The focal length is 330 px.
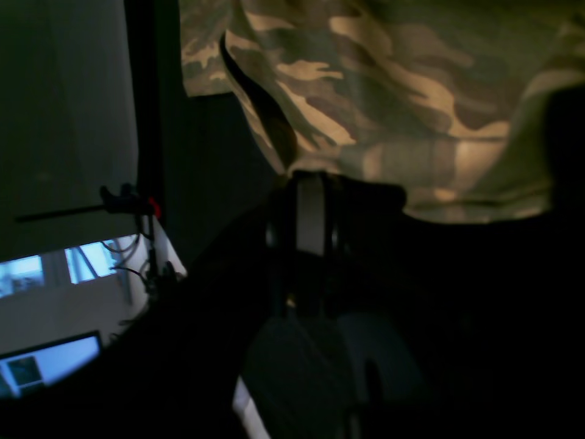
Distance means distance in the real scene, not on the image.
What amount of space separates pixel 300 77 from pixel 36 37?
1.950 feet

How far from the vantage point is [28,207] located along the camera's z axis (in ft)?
2.216

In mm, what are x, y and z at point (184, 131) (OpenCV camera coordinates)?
(-137, -112, 428)

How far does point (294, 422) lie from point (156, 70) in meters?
0.484

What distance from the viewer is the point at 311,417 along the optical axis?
0.992 ft

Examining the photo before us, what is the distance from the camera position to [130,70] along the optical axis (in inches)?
25.06

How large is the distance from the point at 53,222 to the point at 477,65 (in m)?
0.826

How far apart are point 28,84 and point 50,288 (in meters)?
1.936

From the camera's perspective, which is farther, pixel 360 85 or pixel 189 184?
pixel 189 184

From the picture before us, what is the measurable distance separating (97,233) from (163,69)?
19.15 inches

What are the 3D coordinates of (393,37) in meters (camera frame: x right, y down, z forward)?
(0.044, -0.079, 0.142)

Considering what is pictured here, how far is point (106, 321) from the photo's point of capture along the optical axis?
1756 millimetres

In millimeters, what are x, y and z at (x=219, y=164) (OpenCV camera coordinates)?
(-75, -57, 349)

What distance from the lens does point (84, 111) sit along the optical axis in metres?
0.637

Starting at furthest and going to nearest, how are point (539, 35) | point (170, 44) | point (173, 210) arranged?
point (173, 210), point (170, 44), point (539, 35)

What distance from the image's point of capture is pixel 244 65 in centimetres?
21.8

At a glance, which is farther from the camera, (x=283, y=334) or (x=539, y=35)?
(x=283, y=334)

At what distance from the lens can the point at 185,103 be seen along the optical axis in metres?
0.398

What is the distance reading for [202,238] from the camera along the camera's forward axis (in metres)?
0.469

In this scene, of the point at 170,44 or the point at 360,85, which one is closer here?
the point at 360,85

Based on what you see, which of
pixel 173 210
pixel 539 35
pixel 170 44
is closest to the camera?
pixel 539 35

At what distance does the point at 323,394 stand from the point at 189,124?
1.070 ft

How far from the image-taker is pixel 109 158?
70.2 centimetres
